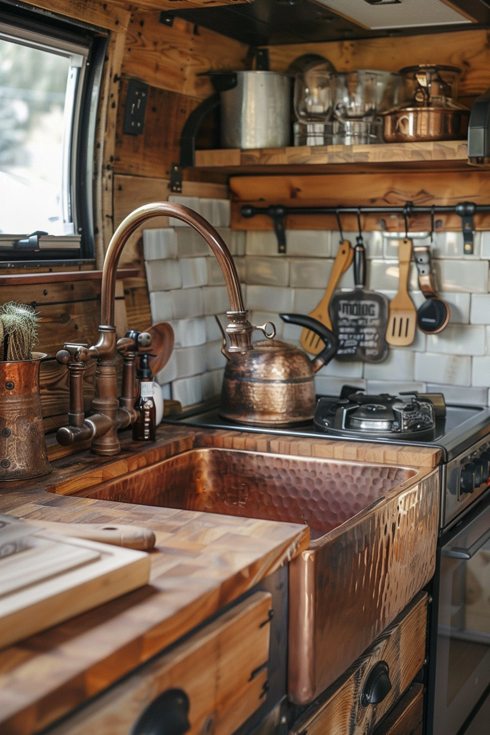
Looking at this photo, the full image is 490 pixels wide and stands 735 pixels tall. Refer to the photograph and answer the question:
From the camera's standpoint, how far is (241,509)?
217cm

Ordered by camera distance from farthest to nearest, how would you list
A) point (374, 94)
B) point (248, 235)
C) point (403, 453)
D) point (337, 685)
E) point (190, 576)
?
point (248, 235) → point (374, 94) → point (403, 453) → point (337, 685) → point (190, 576)

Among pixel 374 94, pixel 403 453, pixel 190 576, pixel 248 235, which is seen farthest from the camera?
pixel 248 235

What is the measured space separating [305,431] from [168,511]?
863 millimetres

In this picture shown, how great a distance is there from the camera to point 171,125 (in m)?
2.53

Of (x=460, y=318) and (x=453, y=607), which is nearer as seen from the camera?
(x=453, y=607)

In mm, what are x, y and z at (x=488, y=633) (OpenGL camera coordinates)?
(674, -736, -2391)

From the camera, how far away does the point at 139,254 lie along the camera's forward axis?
2.40m

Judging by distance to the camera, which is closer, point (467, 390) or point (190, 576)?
point (190, 576)

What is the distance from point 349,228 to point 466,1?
838mm

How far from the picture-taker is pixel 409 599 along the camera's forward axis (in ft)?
6.12

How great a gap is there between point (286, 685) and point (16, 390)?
2.38 feet

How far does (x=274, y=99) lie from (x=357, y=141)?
301 millimetres

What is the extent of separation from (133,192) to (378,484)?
102 cm

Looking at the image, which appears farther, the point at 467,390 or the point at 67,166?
the point at 467,390

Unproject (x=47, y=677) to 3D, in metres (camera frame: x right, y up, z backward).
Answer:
(-0.19, -0.31, -0.85)

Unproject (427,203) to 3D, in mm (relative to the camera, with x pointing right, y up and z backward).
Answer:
(573, 515, -2709)

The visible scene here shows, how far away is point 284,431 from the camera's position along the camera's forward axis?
2.25m

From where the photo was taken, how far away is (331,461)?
2100 millimetres

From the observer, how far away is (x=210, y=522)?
141cm

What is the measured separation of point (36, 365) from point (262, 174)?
1458 millimetres

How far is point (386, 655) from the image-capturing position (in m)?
1.78

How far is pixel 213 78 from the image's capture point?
2658 mm
